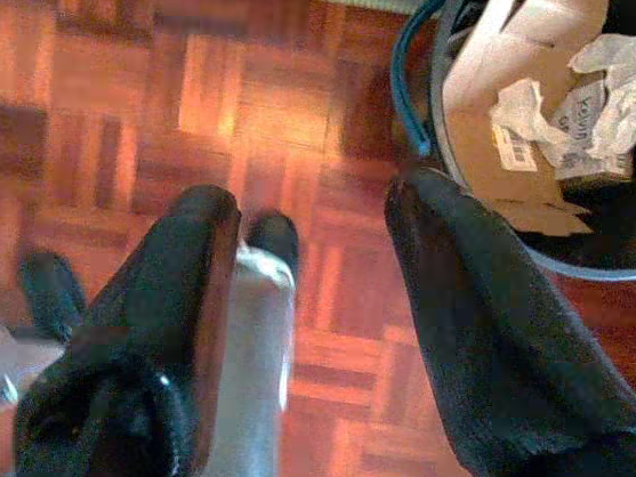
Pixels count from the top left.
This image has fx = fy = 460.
How far is the spot at (32,247) away from the spot at (340,312)?
A. 96.2 centimeters
B. 21.8 centimeters
C. 202.1 centimeters
D. 45.8 centimeters
D
Taking the spot at (595,216) as the closer one, how much farther is the spot at (32,247)?
A. 6.4 centimeters
B. 24.5 centimeters
C. 10.0 centimeters
D. 15.7 centimeters
D
Estimate the true distance between the spot at (595,216) and the spot at (279,151).
A. 12.3 centimeters
B. 6.8 centimeters
C. 22.2 centimeters
D. 40.1 centimeters
D
Depth estimate for the spot at (55,95), please.
A. 37.0 centimeters
B. 109.8 centimeters
C. 63.8 centimeters
D. 21.5 centimeters
C
How far from the camera would you say the spot at (600,267) is?
A. 16.7 centimeters
B. 66.0 centimeters
C. 41.7 centimeters
D. 26.4 centimeters
C
